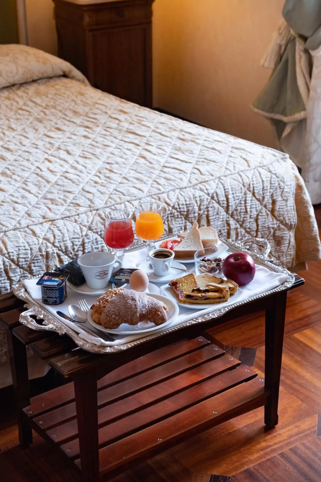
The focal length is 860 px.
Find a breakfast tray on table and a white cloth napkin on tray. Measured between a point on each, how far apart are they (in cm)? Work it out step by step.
Breakfast tray on table: pixel (183, 316), depth ≈ 195.1 cm
White cloth napkin on tray: pixel (183, 315), depth ≈ 195.3 cm
Offset in the image plane ≈ 0.1 cm
Depth offset = 195.3 - 195.1 = 0.2 cm
Straight-line distance = sqrt(offset in the image plane^2 + depth offset^2) = sqrt(0.1^2 + 0.2^2) = 0.2 cm
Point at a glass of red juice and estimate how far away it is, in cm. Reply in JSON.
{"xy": [118, 231], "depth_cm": 212.0}
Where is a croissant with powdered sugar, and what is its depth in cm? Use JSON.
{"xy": [133, 310], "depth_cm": 188.0}
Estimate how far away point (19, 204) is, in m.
2.430
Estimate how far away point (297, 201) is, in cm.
278.8
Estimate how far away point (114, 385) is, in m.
2.199
